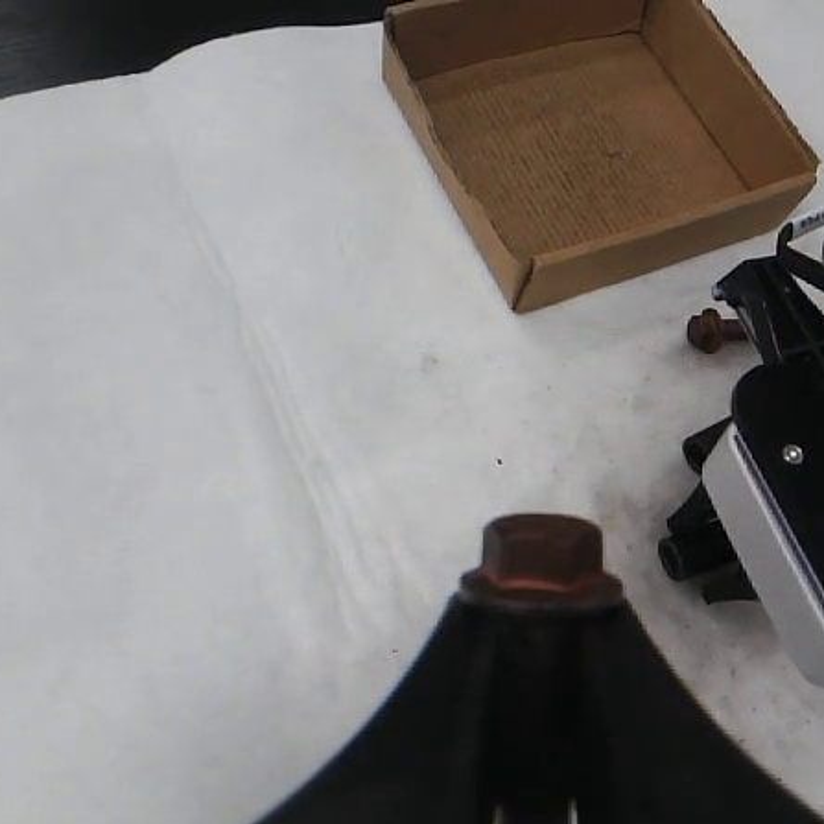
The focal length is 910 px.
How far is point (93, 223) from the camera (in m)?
0.39
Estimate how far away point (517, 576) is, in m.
0.11
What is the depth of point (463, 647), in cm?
9.8
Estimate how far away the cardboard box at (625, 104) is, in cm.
45.5
